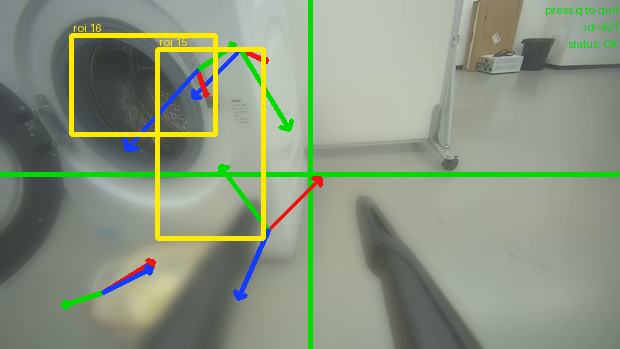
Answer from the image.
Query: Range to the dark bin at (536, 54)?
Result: 93.7 inches
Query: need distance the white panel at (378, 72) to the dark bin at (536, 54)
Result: 103.8 inches
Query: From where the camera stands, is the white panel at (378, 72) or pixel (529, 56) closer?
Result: The white panel at (378, 72)
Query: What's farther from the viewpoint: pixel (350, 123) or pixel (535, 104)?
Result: Pixel (535, 104)
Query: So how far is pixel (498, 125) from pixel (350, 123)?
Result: 35.0 inches
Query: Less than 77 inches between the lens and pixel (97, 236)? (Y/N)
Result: Y
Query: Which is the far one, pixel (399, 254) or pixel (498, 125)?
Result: Pixel (498, 125)
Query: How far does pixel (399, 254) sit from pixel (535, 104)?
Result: 83.7 inches
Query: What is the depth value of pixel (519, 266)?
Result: 23.6 inches
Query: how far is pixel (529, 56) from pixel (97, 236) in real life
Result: 147.5 inches
